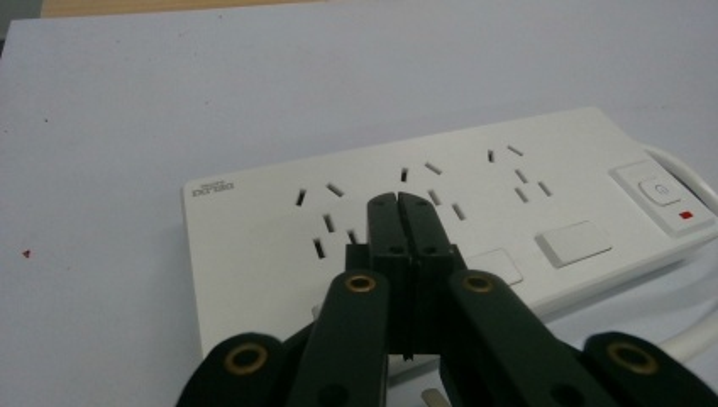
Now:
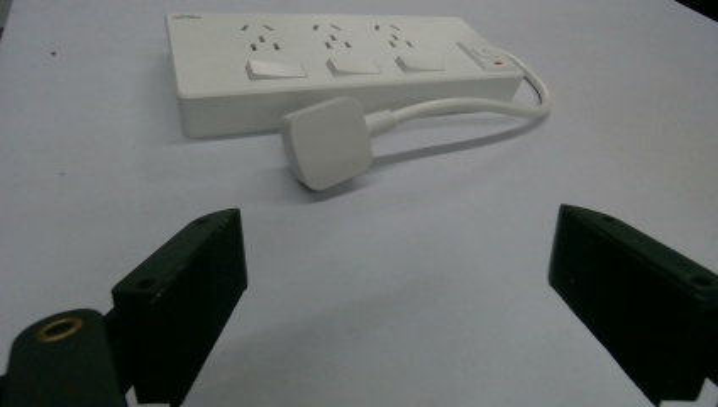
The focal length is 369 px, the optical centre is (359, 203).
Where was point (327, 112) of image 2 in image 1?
out of view
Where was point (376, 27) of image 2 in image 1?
[490, 157]
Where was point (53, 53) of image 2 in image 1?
[26, 252]
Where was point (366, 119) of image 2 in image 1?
out of view
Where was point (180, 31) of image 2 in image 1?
[205, 226]
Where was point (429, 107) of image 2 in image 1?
hidden
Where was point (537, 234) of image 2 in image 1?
out of view
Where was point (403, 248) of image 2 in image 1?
out of view
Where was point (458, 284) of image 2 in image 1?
out of view
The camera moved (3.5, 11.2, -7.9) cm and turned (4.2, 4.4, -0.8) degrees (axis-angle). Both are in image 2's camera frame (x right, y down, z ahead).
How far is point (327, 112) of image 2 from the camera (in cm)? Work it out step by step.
Match in image 1: out of view, so can't triangulate
Depth ≈ 15.9 cm
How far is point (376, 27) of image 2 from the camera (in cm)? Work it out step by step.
Match in image 1: (490, 157)
Lens distortion: small
With the camera's turn undone = (490, 157) rotated by (-4.2, -4.4, 0.8) degrees = (459, 187)
Parallax in y = 187 - 27 = 160 px
Pixels from centre = 187 - 203 = -16 px
Depth = (focal length * move down - pixels from centre * move ahead) / parallax = (369 * 11.2 - (-16) * (-7.9)) / 160 = (4132.8 - 126.4) / 160 = 4006.4 / 160 = 25.0 cm
